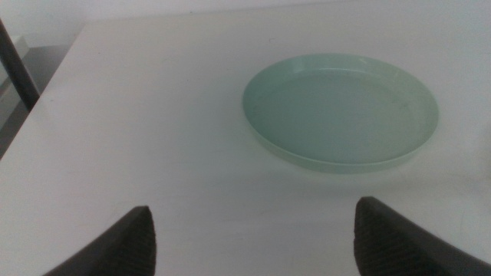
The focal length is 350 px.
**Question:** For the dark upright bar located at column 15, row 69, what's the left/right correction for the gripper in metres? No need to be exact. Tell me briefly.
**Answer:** Should be 0.26 m to the left.

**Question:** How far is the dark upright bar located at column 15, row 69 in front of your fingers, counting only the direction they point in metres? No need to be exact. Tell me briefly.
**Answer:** 0.28 m or so.

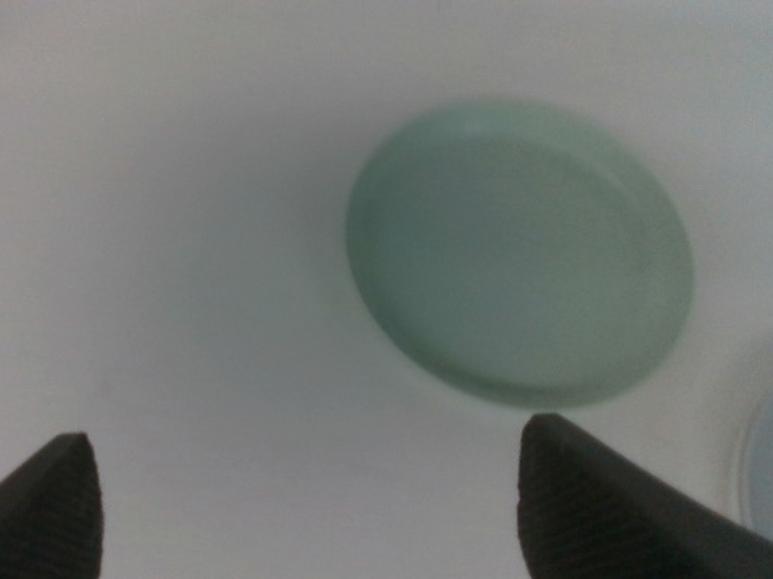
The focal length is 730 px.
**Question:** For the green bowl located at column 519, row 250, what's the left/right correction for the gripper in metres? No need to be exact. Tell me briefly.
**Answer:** Should be 0.12 m to the right.

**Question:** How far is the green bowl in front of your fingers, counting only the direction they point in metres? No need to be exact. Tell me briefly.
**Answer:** 0.28 m or so.

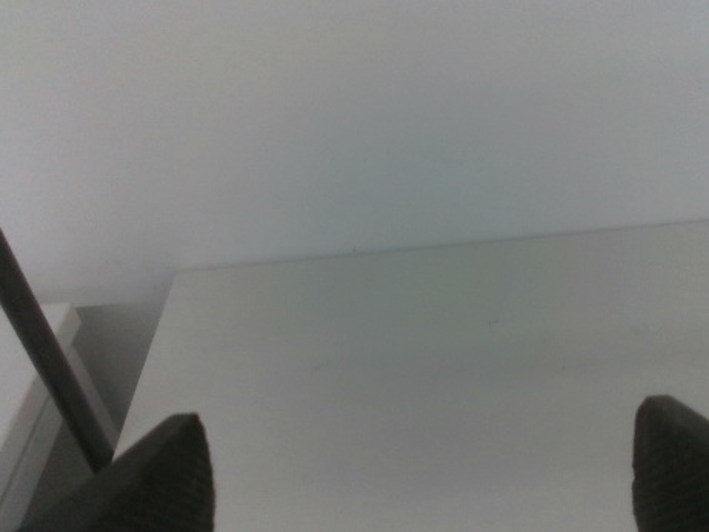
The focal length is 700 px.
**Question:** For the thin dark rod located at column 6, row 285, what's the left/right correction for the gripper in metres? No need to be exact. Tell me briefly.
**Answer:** Should be 0.24 m to the left.

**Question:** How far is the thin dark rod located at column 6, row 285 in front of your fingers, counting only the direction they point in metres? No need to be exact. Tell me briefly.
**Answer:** 0.29 m or so.

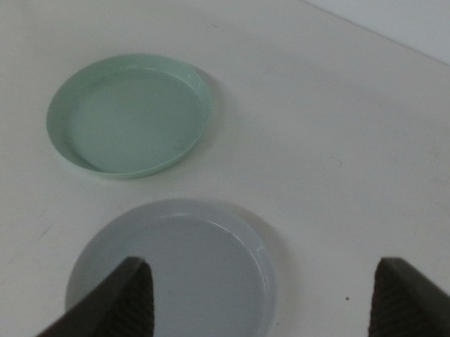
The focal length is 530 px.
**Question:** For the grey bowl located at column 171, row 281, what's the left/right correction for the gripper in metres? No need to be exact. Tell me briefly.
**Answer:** Should be 0.07 m to the left.

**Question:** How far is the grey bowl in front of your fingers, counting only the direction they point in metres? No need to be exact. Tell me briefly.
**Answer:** 0.32 m or so.

